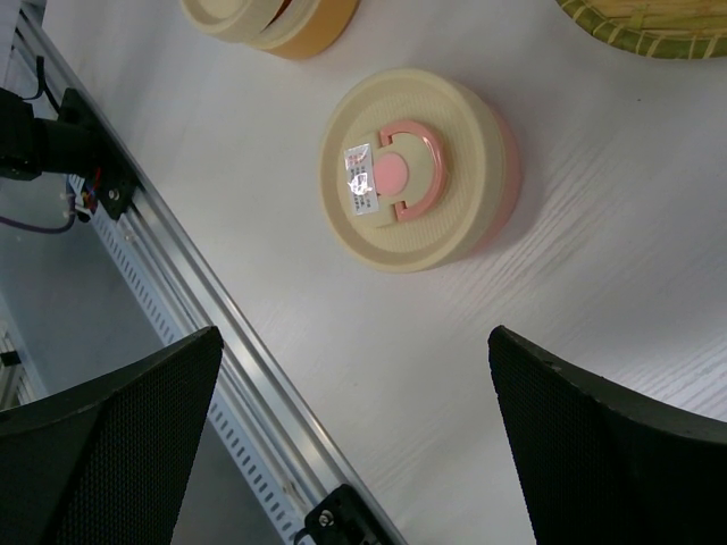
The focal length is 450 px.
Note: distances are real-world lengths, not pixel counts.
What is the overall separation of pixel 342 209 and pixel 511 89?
129 mm

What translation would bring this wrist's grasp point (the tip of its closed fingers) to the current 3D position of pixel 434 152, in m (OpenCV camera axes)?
(0.042, -0.086, 0.088)

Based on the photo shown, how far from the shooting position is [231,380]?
0.455 m

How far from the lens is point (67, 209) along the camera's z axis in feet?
2.029

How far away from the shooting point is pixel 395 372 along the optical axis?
0.344m

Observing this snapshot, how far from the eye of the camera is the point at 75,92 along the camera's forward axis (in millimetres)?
574

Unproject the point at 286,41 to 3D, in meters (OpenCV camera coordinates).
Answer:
(-0.057, -0.175, 0.328)

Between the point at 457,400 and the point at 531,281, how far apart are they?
0.101 meters

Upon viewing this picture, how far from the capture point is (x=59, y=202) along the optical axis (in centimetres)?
64.7

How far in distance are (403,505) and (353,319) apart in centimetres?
15.3

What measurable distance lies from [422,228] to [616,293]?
0.117 meters

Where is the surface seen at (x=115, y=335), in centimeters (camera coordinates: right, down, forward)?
(-33.1, 7.9, 58.8)

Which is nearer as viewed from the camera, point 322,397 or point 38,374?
point 322,397

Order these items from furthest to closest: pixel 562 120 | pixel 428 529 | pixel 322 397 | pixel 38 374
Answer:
pixel 38 374 → pixel 322 397 → pixel 428 529 → pixel 562 120

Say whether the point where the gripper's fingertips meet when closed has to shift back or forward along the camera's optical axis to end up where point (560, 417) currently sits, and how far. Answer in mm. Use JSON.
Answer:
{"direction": "back", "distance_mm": 51}

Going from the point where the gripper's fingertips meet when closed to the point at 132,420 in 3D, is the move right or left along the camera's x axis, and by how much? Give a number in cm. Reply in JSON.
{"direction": "left", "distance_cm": 4.5}

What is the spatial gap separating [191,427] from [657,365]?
24.2 centimetres

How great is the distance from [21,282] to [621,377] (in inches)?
35.67

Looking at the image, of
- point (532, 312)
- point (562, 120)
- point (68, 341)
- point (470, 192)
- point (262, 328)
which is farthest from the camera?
point (68, 341)

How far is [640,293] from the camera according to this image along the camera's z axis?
24.5 cm

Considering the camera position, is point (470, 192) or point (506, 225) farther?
point (506, 225)

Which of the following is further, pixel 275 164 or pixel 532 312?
pixel 275 164

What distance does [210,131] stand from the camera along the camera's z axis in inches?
17.35

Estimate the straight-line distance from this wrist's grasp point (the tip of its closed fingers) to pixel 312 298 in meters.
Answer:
0.240

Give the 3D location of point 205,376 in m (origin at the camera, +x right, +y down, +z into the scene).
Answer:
(-0.048, 0.030, 0.134)

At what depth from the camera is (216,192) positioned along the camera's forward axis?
1.462ft

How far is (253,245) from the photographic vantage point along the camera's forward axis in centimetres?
42.2
